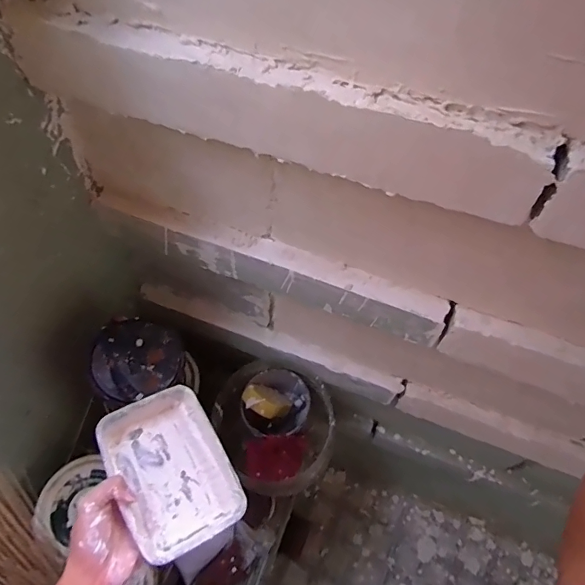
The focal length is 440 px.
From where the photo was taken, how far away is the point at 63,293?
2.289 ft

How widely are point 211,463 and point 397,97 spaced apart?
1.462 feet

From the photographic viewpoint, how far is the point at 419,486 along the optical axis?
1.464 metres

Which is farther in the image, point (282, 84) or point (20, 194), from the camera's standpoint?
point (20, 194)

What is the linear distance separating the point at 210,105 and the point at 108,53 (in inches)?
4.37

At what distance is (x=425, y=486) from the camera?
1.462 m

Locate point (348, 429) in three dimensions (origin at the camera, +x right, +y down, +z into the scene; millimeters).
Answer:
(139, 341, 1089)

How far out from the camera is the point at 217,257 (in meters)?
0.687

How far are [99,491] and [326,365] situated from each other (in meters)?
0.495

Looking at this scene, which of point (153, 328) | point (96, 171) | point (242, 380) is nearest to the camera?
point (96, 171)

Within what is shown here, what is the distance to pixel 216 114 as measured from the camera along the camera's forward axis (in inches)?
17.92

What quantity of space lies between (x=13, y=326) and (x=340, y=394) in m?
0.715

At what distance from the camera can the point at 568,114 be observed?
377 mm

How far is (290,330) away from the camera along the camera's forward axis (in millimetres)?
882

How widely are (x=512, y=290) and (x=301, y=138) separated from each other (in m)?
0.359

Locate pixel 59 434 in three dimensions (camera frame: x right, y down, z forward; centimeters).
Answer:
(-42.2, 25.8, 79.1)

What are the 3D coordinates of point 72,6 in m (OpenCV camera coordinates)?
(-0.228, -0.296, 0.452)

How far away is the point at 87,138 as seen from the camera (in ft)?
2.072

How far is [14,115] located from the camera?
52.3cm

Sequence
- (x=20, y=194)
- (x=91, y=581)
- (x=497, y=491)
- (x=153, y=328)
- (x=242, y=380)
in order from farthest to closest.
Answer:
1. (x=497, y=491)
2. (x=242, y=380)
3. (x=153, y=328)
4. (x=20, y=194)
5. (x=91, y=581)

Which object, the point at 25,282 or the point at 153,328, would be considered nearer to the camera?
the point at 25,282

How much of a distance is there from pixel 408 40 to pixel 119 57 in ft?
0.926

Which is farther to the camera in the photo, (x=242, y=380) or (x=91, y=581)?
(x=242, y=380)
